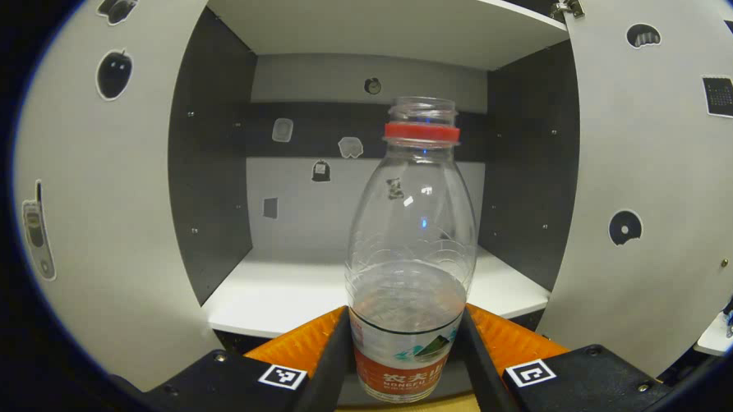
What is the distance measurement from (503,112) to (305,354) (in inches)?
21.13

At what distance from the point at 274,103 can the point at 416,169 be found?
0.48m

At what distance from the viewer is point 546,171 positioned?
1.097 ft

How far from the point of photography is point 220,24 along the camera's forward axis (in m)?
0.25

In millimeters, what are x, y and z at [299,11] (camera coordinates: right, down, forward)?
(-112, -313, 272)

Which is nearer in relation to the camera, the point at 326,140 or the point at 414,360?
the point at 414,360

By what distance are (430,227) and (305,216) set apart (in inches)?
18.20

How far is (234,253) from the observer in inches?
17.03

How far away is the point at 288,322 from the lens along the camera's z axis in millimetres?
298

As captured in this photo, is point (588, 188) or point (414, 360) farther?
point (588, 188)

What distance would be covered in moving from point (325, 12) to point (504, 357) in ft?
1.48

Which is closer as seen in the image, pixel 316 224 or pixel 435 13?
pixel 435 13

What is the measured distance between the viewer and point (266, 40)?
37.5 cm

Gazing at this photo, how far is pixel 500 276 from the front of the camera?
405mm

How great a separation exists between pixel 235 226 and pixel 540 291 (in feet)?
1.75

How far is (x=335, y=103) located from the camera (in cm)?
48.3

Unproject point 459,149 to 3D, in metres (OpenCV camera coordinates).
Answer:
(0.196, -0.134, 0.517)

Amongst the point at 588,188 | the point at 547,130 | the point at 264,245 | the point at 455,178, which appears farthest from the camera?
the point at 264,245

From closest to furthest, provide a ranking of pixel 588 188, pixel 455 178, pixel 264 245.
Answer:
pixel 455 178, pixel 588 188, pixel 264 245

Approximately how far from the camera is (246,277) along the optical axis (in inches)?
15.90

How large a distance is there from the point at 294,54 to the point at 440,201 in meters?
0.54

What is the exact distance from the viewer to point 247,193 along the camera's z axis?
1.667 feet

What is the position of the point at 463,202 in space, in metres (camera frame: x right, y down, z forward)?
(0.039, -0.001, 0.100)
